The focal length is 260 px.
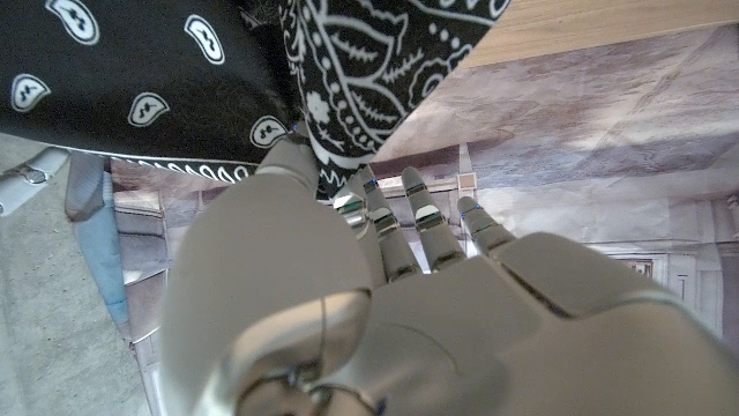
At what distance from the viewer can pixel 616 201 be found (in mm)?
367

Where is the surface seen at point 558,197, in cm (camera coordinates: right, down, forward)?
(29.3, -2.4, 38.7)

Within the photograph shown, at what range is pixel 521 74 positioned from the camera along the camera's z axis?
41.5cm

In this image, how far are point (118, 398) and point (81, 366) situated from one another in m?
0.156

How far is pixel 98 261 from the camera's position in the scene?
2.283ft

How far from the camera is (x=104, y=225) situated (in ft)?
2.256

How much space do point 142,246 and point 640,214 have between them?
3.517 ft

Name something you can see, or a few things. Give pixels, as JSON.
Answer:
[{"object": "cloth", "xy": [173, 80]}]

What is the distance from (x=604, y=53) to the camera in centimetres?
38.4

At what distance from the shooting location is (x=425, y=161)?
0.452 m

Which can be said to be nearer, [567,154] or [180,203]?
[567,154]

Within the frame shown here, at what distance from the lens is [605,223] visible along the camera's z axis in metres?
0.369

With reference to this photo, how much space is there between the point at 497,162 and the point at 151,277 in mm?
911

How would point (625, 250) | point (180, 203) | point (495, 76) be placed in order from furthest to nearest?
point (180, 203) → point (495, 76) → point (625, 250)

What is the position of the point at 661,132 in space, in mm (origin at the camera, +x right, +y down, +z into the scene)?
(415, -105, 359)

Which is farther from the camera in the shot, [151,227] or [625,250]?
[151,227]

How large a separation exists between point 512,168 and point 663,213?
0.642 feet

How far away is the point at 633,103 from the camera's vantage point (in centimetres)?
37.0
